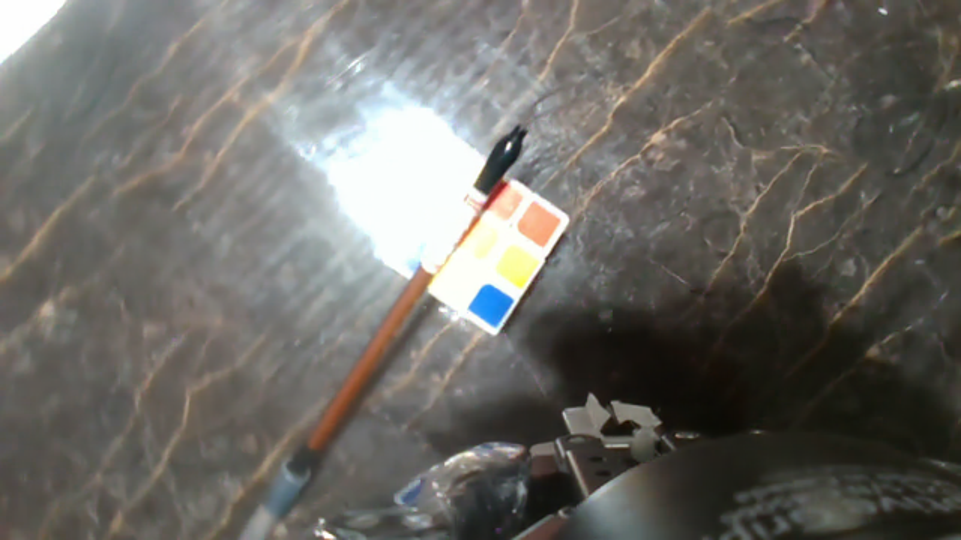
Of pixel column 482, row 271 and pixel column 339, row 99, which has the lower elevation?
Pixel column 339, row 99 is lower.
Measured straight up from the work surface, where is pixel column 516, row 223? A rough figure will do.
It's 6 cm up.
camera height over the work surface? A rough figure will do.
It's 32 cm up.
